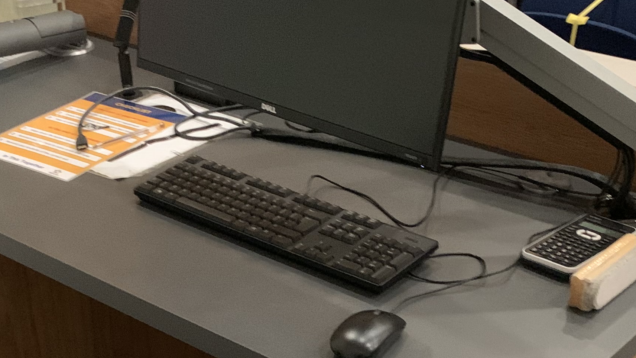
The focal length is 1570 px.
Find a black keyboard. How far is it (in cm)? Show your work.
Location: (288, 222)
Edges: (148, 180), (414, 264)
Apparent span = √((414 − 148)² + (264 − 180)²) = 279 px
Real span ≈ 38.4 cm
Distance from the camera = focal length × real span ÷ apparent span = 1570 × 38.4 ÷ 279 = 216.1 cm
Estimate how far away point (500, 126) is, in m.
2.35
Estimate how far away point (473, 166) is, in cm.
230.1
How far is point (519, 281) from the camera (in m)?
2.07
